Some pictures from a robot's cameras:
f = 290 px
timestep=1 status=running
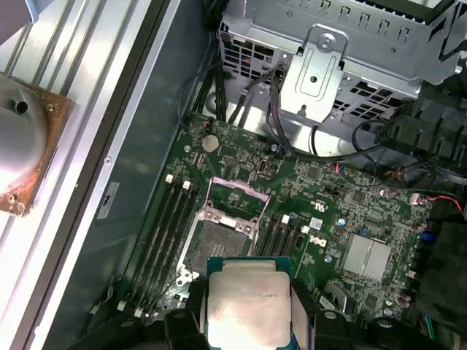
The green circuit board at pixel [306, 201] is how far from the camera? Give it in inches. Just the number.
13
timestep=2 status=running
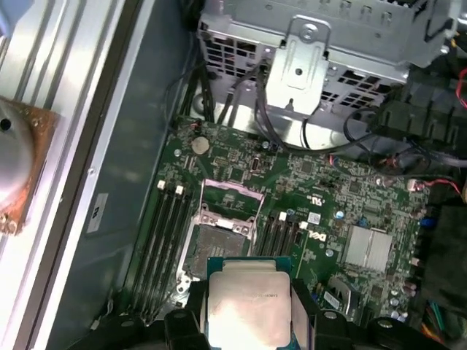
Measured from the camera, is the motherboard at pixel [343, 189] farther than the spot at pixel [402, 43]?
yep
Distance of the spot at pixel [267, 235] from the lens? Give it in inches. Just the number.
13
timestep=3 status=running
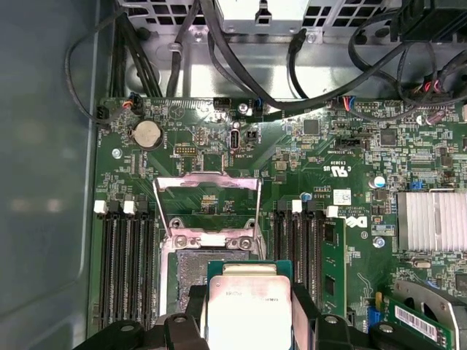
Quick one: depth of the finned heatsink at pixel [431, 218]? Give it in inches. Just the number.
8
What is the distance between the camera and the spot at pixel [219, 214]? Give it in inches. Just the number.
8
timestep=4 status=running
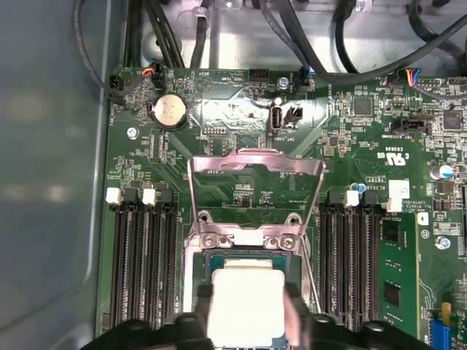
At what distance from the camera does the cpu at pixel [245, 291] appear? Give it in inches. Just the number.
6
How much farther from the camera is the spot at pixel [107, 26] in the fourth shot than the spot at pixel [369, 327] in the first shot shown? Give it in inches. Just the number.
3
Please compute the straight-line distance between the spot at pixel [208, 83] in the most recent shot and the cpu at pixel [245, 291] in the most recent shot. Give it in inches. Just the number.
5
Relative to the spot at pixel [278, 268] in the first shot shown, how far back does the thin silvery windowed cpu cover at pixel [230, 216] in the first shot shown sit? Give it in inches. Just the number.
7
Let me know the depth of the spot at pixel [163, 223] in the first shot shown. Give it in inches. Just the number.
13
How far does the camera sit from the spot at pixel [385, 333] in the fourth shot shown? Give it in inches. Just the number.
4
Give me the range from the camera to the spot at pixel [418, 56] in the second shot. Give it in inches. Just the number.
9
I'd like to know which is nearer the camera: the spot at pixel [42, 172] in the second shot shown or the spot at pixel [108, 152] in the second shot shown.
spot at pixel [108, 152] in the second shot shown
